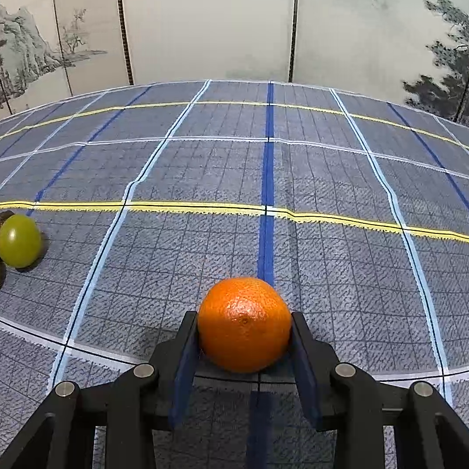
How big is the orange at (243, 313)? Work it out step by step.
Actual size ~ 3.8 cm
Opposite edges: (243, 277), (243, 372)
Apparent size = 372 - 277 = 95 px
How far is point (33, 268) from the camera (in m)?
0.15
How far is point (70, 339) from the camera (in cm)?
12.0
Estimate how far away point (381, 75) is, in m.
0.54
